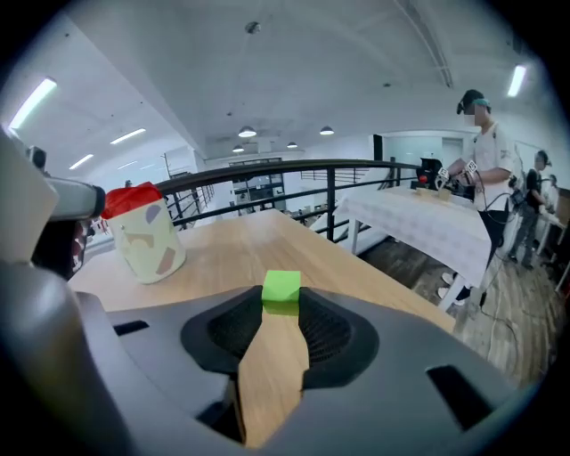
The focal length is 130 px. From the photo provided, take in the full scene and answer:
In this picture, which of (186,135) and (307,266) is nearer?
(307,266)

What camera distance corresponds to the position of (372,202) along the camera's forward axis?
2.328ft

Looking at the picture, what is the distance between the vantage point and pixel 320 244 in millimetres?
378

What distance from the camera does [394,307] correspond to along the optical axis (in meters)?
0.164

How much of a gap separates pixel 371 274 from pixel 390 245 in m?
1.784

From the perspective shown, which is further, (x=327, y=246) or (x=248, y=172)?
(x=248, y=172)

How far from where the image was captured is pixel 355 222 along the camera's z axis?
0.851 metres

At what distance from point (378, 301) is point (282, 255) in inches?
9.53

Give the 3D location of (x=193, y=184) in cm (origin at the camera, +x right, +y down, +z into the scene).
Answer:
(-49.0, -21.4, 65.8)

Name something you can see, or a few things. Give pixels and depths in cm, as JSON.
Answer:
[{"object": "green block", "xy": [282, 291], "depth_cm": 11.0}]

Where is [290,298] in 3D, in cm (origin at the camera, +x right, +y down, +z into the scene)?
(0.8, 6.5, 10.6)

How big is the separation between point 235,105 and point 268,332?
4.878 meters

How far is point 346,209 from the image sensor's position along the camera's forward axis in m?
0.879

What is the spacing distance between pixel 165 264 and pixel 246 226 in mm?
333

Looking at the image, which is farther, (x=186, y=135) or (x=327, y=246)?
(x=186, y=135)

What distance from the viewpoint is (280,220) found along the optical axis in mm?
592

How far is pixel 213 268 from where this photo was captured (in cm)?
32.3

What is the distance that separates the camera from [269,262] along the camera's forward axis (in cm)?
33.1
